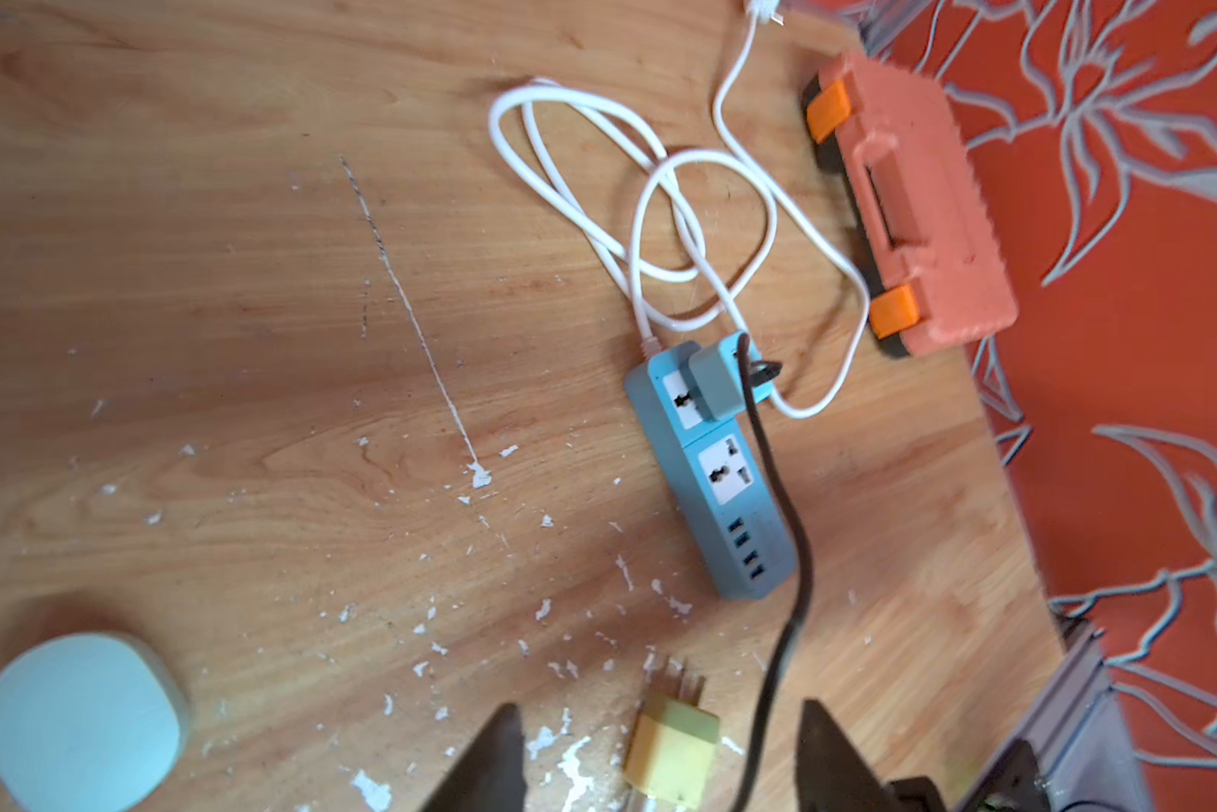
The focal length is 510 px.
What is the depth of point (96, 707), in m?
0.172
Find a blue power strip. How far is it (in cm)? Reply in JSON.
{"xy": [715, 480], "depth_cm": 32.3}
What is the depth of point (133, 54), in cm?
23.5
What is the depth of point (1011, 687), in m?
0.488
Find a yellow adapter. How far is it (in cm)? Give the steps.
Pixel: (671, 754)
Edges: (630, 739), (712, 766)
Span in the image = sqrt((712 - 630)^2 + (766 - 739)^2) = 86 px
Actual span: about 4.7 cm
Distance from the camera = focal length * actual span / span in the image = 510 * 4.7 / 86 = 27.9 cm
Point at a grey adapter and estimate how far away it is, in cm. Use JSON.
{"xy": [715, 376], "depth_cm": 29.4}
